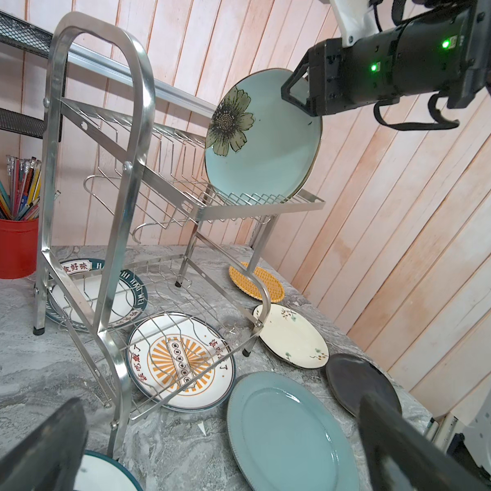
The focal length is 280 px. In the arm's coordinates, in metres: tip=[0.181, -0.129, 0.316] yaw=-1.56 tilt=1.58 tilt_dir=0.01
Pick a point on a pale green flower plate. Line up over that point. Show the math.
Pale green flower plate: at (261, 136)
Spot straight below the gripper: below the picture
Gap right in the picture ≈ 0.053 m
Gap up in the picture ≈ 0.420 m
Picture right, in the arm's axes = (cos(yaw), sin(yaw)) = (cos(-1.56), sin(-1.56)) = (0.011, -1.000)
Picture up, in the arm's axes = (-sin(yaw), cos(yaw)) = (1.000, 0.011)
Move = gap right × picture right + gap up × picture up = 0.053 × (0.011, -1.000) + 0.420 × (1.000, 0.011) = (0.421, -0.048) m
Goal = tip + move = (0.181, -0.129) + (0.421, -0.048) = (0.602, -0.177) m
Length of the move = √(0.421² + (-0.048)²) = 0.424 m
Lined up before moving (within 0.02 m)? 0.424 ≥ 0.02, so no
